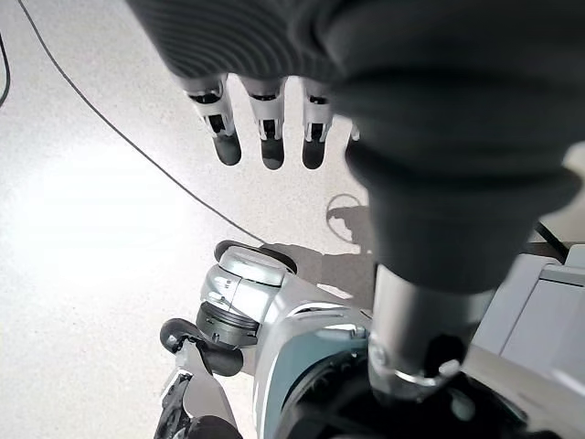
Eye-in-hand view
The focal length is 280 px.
**Question:** Can you tell how far point x=53, y=31 is from the camera? Give it in centimetres.
**Answer:** 57.2cm, roughly.

**Question:** Estimate the camera's range to point x=164, y=316. Give it in centimetres.
**Answer:** Close to 61.6cm.

**Question:** Which one is less deep in the scene, point x=36, y=204 or point x=291, y=90?
**Answer:** Looks like point x=36, y=204.

**Question:** what is distance of point x=14, y=205 to the camera
Give it in centimetres.
**Answer:** About 57.3cm.

**Question:** What's the camera depth reading for point x=70, y=407? Give it in centimetres.
**Answer:** I'd say 58.7cm.

**Question:** What's the distance from my viewpoint to point x=164, y=141? Give it in centimetres.
**Answer:** Somewhere near 61.8cm.

**Question:** Find the distance between point x=164, y=141 and point x=14, y=205. Give it in centimetres.
**Answer:** About 32.2cm, straight-line.

